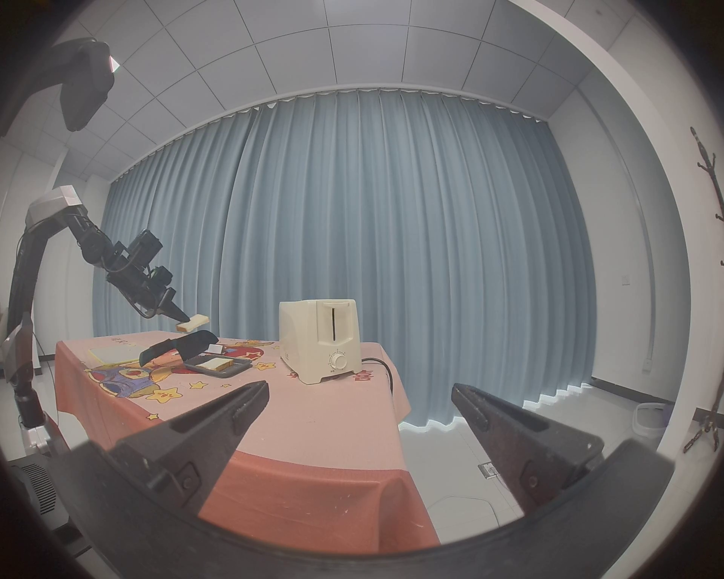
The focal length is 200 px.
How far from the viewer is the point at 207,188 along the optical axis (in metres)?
1.356

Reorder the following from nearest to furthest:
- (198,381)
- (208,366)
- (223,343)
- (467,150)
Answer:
(198,381) < (208,366) < (223,343) < (467,150)

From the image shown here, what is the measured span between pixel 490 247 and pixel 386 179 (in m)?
0.879

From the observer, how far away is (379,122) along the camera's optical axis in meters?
1.329

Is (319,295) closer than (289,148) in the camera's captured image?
Yes

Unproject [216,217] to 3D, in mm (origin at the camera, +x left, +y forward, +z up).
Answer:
(1159, 1313, 588)

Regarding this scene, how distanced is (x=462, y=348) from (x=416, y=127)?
1757 mm

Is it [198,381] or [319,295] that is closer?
[198,381]

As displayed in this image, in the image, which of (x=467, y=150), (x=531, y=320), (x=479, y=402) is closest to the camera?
(x=479, y=402)

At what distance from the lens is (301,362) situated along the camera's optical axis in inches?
14.21

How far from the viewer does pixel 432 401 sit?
1.199 m

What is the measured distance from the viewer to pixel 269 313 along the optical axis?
126.6cm

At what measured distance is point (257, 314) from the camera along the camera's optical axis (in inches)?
50.88

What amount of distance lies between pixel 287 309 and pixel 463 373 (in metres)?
1.268

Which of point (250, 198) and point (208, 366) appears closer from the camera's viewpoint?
point (208, 366)

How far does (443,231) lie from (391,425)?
51.19 inches

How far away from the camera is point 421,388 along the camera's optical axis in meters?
1.197

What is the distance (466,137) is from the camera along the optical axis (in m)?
1.292

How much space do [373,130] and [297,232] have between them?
3.472ft

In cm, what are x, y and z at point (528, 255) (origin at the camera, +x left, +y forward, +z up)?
(-127.3, 120.1, 26.1)

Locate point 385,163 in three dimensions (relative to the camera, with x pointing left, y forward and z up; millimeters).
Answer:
(-185, 1294, 933)

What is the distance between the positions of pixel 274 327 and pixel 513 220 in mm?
1916

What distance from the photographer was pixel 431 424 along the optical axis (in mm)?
1206
